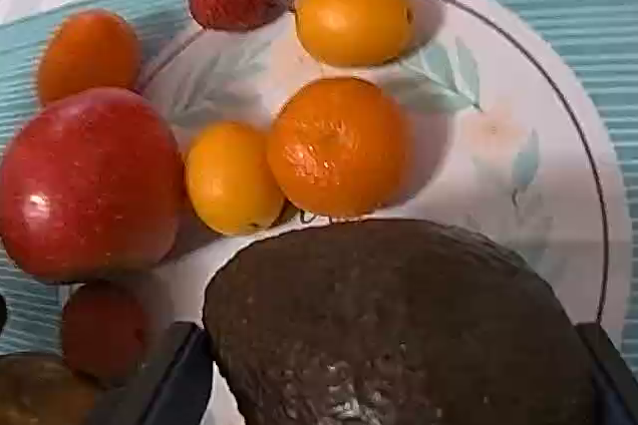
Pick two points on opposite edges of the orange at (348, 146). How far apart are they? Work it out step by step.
True span ≈ 3.9 cm
Edges: (267, 146), (409, 146)
Span in pixels = 409 - 267 = 142 px
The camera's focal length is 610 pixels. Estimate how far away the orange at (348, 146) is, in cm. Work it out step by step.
Distance = focal length × true span / span in pixels = 610 × 3.9 / 142 = 16.8 cm
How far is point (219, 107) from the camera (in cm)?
21.4
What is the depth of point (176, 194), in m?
0.176
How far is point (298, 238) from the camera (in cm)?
11.0
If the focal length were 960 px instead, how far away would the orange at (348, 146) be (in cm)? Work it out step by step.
Distance = focal length × true span / span in pixels = 960 × 3.9 / 142 = 26.4 cm
